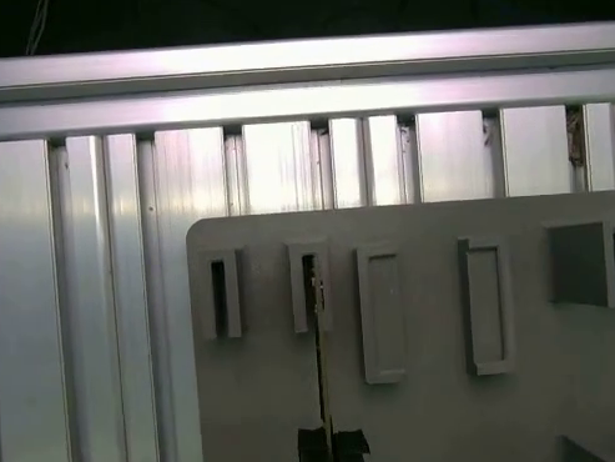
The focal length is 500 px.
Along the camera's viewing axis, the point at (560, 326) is nine inches out.
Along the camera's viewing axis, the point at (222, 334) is eight inches out.
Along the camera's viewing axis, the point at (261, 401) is eight inches out.
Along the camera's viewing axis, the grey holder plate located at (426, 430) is eight inches out.
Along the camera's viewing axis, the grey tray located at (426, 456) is eight inches out.
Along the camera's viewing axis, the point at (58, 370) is nine inches out.
